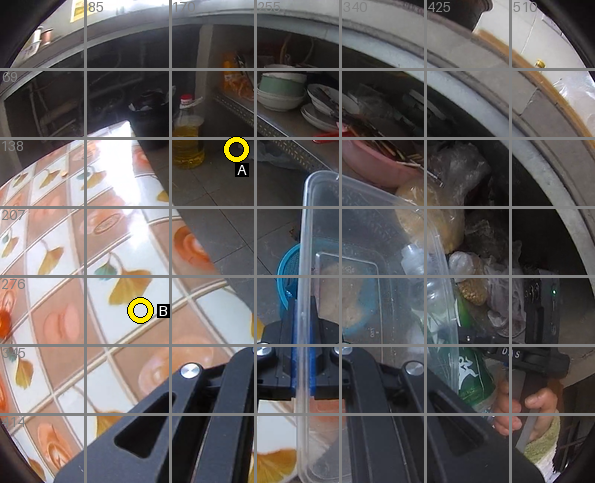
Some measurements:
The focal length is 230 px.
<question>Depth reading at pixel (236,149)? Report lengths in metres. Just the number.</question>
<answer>1.083</answer>
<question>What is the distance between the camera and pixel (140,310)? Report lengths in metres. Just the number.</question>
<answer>0.181</answer>
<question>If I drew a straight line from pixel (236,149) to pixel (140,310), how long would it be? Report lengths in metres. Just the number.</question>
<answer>1.089</answer>
